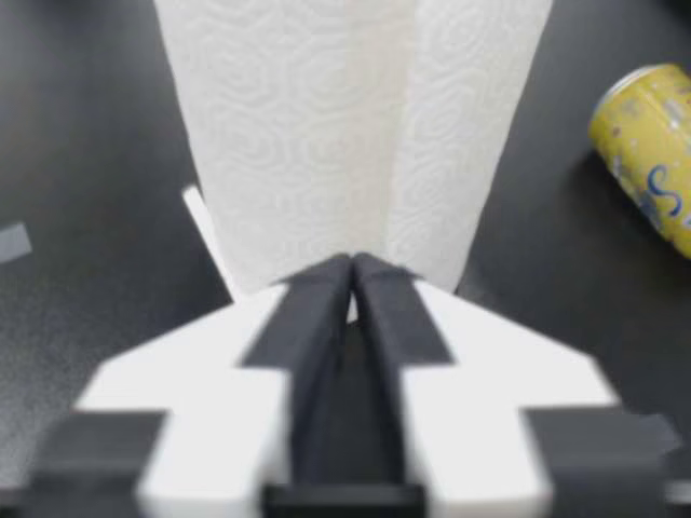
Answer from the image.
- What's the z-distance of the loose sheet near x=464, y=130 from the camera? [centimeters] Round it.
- Approx. 24 centimeters.
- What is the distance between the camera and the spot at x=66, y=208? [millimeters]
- Approx. 423 millimeters.
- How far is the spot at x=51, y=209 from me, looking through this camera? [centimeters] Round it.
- Approx. 42 centimeters.
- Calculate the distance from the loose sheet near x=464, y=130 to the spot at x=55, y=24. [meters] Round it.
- Approx. 0.40 meters.
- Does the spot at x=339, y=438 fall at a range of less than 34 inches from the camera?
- Yes.
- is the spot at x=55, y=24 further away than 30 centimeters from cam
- Yes.
